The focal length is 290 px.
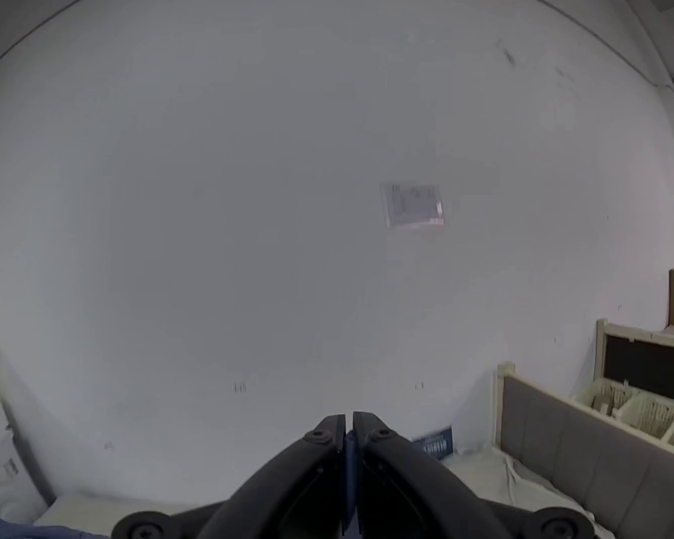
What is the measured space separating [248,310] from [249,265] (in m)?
0.15

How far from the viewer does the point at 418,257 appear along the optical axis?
39.39 inches

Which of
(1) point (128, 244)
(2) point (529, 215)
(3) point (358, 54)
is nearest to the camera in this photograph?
(1) point (128, 244)

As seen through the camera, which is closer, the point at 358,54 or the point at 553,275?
the point at 358,54

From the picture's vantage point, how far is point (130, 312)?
2.728ft

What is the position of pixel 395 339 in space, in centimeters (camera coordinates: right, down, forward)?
(20.8, 24.6, 97.5)

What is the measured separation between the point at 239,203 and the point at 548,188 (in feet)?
4.54

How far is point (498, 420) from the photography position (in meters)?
0.85

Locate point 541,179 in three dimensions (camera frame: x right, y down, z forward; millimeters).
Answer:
(975, -461, 1117)

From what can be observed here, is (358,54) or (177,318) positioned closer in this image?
(177,318)

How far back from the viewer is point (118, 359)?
81.4 cm

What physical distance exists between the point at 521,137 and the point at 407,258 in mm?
883

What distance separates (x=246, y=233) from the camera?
909 millimetres

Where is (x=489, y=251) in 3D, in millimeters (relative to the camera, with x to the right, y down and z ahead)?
(612, -82, 1051)

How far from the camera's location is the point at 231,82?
0.91 meters

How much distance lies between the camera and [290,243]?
0.93 metres

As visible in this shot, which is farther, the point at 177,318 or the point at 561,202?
the point at 561,202

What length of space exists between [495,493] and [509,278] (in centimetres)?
83.5

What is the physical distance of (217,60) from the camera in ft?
2.96

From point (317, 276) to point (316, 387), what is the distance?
1.255 ft

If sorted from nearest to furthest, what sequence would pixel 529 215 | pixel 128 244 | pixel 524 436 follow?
pixel 524 436 → pixel 128 244 → pixel 529 215

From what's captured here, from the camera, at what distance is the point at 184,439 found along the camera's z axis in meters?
0.83

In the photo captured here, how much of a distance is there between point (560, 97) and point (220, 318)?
6.972 feet
